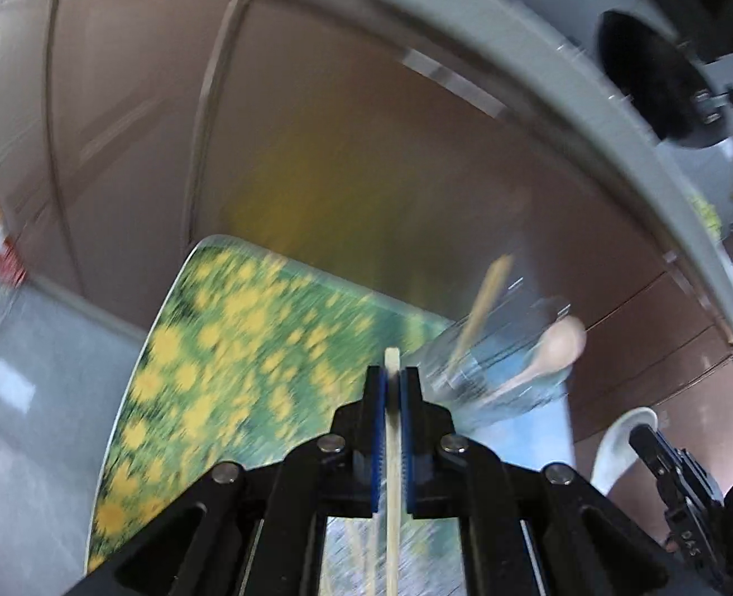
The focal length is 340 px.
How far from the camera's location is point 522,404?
301 mm

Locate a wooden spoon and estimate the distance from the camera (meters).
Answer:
(559, 346), 0.281 meters

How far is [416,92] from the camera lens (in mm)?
234

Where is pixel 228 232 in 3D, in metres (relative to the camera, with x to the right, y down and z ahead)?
(-0.164, -0.076, 0.378)

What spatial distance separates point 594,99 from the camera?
7.81 inches

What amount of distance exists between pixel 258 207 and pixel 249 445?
0.238 meters

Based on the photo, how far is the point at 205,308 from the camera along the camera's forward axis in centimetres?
33.0

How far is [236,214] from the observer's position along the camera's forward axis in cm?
35.6

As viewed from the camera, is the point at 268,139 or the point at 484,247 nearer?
the point at 268,139

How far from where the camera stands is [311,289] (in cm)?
40.3

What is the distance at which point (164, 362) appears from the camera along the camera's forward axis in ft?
0.921

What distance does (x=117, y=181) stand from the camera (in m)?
0.324

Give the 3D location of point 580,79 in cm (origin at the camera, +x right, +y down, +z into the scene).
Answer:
(16.5, -17.1, 18.9)

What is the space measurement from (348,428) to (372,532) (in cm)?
26.2

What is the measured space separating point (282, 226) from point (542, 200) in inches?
10.82

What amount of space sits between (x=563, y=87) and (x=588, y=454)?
1.086 m

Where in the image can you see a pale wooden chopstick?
(392, 524)

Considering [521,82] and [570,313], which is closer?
[521,82]

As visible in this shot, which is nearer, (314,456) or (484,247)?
(314,456)

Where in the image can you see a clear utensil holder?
[503,373]

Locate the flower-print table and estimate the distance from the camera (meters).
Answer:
(202,385), 0.288 meters
